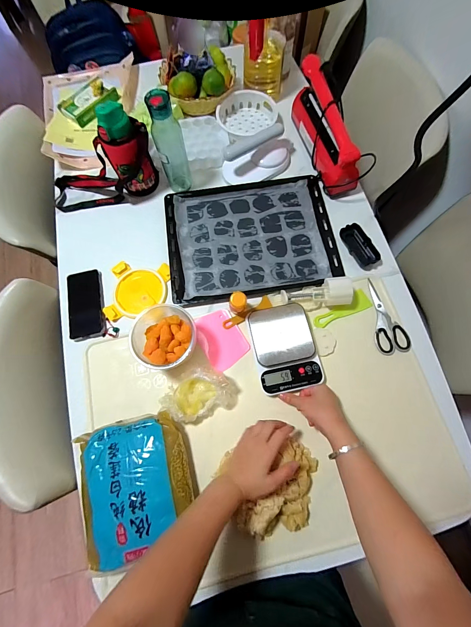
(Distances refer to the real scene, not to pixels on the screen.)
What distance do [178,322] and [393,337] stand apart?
0.456 metres

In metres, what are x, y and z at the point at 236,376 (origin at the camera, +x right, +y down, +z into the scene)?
(0.002, 0.133, 0.604)

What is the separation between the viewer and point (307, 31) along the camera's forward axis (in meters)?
0.956

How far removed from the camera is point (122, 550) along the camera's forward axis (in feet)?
1.536

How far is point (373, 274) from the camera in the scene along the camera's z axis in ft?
2.185

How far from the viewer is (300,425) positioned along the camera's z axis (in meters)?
0.579

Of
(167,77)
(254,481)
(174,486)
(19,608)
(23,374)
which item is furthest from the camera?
(19,608)

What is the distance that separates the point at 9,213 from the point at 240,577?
89.0cm

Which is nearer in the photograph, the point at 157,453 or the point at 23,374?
the point at 157,453

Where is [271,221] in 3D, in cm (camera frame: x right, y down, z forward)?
(9.0, -23.2, 71.5)

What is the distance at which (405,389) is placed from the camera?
59.5 centimetres

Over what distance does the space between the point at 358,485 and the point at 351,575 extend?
288mm

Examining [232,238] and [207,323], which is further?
[232,238]

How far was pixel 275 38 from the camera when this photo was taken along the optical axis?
2.382ft

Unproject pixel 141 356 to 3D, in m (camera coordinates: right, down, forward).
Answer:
(-0.175, 0.080, 0.529)

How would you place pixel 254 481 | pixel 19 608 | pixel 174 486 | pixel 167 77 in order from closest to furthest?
pixel 254 481
pixel 174 486
pixel 167 77
pixel 19 608

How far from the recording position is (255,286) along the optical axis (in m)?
0.663

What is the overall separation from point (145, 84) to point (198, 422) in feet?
3.466

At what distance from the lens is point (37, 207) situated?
0.711 m

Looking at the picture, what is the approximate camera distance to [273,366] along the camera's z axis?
58.1cm

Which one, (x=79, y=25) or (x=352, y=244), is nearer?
(x=352, y=244)

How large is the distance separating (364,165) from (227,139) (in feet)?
1.160

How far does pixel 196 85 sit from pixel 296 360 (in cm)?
75.0
